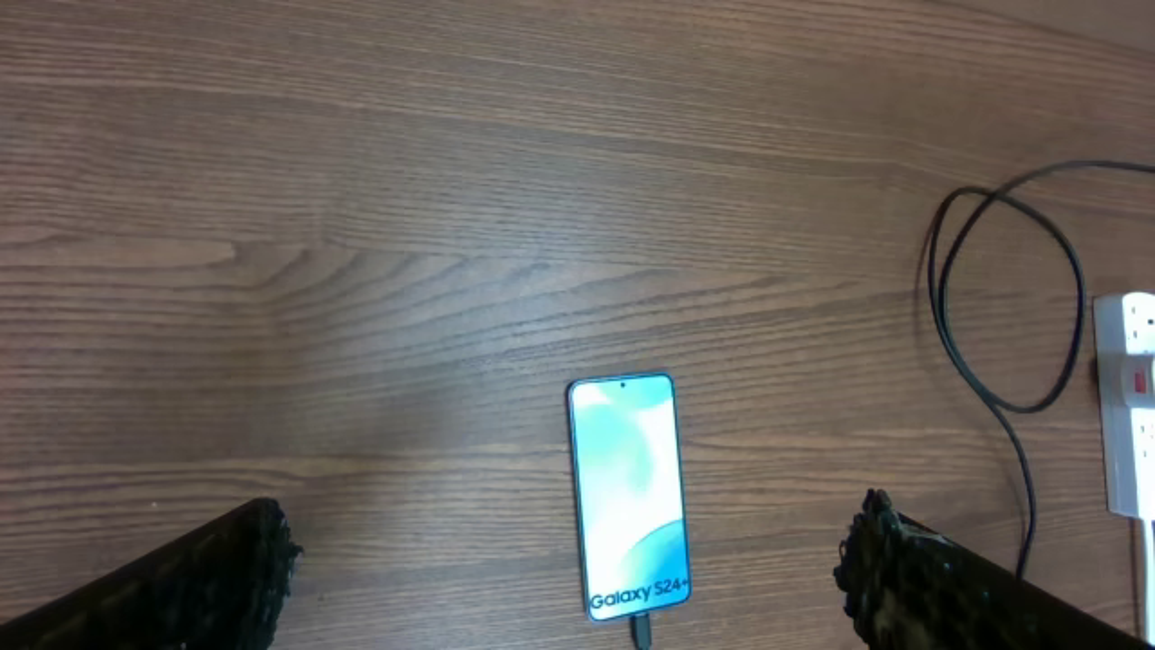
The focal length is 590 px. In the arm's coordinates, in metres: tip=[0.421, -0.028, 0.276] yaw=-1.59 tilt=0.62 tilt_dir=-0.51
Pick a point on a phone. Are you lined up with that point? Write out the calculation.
Phone: at (623, 412)
Spot straight below the gripper: (430, 415)
Offset right in the image ~ 0.126 m
Offset up in the image ~ 0.001 m
Image right, in the arm's axes = (cos(yaw), sin(yaw)) = (cos(-1.59), sin(-1.59)) = (-0.019, -1.000)
Image up, in the arm's axes = (-sin(yaw), cos(yaw)) = (1.000, -0.019)
Move = offset right * image right + offset up * image up = 0.126 * (-0.019, -1.000) + 0.001 * (1.000, -0.019) = (-0.001, -0.126) m
Goal = tip + move = (0.421, -0.028) + (-0.001, -0.126) = (0.420, -0.154) m
Length of the move = sqrt((-0.001)**2 + (-0.126)**2) = 0.126 m
Lined up (within 0.02 m)? 0.126 >= 0.02, so no
